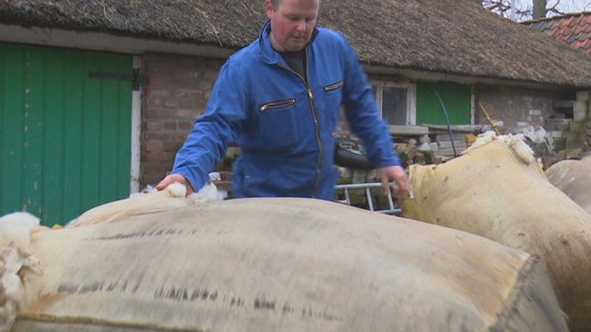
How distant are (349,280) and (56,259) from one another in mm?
560

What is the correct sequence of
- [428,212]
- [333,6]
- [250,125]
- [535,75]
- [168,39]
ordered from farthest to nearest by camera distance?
1. [535,75]
2. [333,6]
3. [168,39]
4. [428,212]
5. [250,125]

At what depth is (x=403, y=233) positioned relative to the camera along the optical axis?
49.4 inches

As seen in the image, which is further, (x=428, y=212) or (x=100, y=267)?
(x=428, y=212)

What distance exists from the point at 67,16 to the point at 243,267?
3.86 metres

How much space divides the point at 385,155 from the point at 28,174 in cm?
333

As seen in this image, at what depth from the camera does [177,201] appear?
5.25ft

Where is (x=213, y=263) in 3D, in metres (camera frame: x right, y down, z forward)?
(-0.14, 0.17, 1.13)

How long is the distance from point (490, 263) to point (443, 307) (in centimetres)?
26

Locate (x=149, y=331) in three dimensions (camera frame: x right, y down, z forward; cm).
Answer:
(-24, 27, 106)

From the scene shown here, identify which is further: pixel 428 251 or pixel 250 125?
pixel 250 125

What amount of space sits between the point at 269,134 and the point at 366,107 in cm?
51

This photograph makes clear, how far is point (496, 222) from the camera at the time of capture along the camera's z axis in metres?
3.06

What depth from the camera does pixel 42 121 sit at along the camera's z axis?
16.8ft

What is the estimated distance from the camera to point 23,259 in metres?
1.21

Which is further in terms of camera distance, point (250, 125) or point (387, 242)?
point (250, 125)

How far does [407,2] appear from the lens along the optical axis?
9.51 meters

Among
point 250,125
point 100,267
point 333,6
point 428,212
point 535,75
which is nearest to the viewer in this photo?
point 100,267

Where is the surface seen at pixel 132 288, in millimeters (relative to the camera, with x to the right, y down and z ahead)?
(-277, 209, 1113)

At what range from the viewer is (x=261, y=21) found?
608 centimetres

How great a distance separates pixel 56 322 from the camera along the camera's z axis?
111 centimetres

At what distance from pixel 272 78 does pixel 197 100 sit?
10.9 ft

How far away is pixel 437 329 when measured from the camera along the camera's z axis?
3.32 feet
